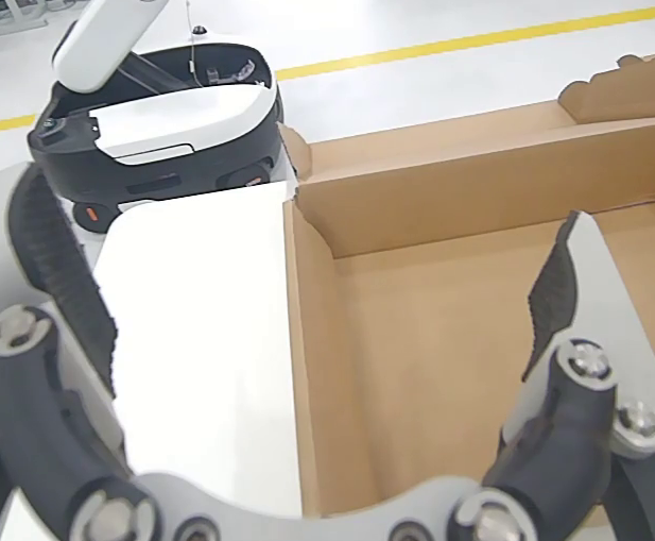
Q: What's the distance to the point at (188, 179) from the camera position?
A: 133.6 centimetres
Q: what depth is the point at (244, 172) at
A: 143.7 centimetres
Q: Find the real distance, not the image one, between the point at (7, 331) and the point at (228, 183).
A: 138.0 centimetres
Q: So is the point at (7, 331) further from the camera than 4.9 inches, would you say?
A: no
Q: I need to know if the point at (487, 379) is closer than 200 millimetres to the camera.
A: no
